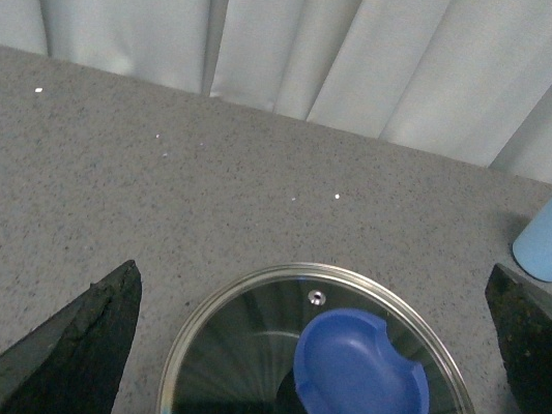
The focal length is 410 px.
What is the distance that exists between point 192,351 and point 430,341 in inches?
5.45

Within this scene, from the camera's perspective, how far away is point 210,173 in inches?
16.44

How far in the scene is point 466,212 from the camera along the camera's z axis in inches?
19.19

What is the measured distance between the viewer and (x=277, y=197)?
1.379 feet

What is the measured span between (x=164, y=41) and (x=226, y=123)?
0.367 ft

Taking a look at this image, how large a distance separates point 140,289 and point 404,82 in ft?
1.446

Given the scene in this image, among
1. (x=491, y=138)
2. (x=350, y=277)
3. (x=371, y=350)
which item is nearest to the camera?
(x=371, y=350)

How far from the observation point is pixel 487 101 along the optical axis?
48.7 centimetres

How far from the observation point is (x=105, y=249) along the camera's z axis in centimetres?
32.8

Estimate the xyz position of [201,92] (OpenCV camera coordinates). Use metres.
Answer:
(-0.091, -0.139, 0.501)

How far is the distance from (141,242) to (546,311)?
30.8cm

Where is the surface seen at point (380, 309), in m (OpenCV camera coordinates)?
(0.063, 0.062, 0.250)

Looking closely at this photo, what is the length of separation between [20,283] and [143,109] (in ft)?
0.766

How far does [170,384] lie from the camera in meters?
0.191

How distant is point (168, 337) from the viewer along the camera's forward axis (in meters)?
0.295

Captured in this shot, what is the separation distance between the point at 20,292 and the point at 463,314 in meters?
0.368

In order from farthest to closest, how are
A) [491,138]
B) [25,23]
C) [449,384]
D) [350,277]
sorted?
[491,138], [25,23], [350,277], [449,384]

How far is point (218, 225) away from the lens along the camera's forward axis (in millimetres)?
376

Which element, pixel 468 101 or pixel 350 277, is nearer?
pixel 350 277

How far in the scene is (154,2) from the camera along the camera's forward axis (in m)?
0.421

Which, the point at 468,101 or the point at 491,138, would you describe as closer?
the point at 468,101

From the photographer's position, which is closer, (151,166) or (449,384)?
(449,384)

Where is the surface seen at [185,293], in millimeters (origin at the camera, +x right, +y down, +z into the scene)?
(-70, 67, 322)
